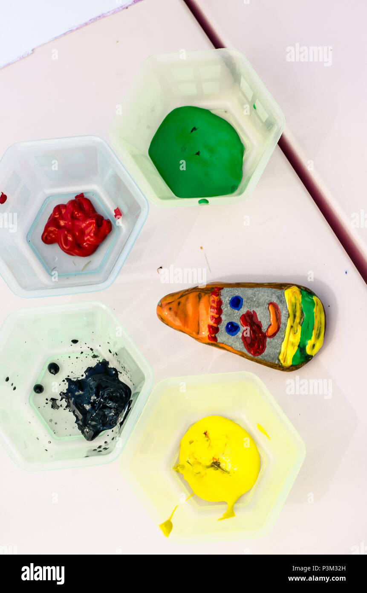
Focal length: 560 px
What's the depth to the yellow paint drip seen at (218, 460), in inches? Round it.
10
Give the 3D distance separating pixel (197, 256) and the yellow paint drip seen at (218, 460). Give it in inches. Round it.
4
What's the z-distance of the plastic paint container seen at (165, 446) from the camera, in inches? Round it.
11
Let me know the depth of the black paint blob seen at (97, 399). Give it in inches. Round it.
11
